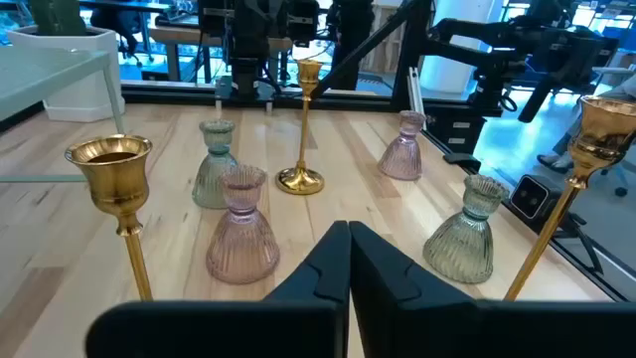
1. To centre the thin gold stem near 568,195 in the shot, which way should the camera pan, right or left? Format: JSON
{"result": "right"}
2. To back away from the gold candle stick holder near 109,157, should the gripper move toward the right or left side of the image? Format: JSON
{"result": "right"}
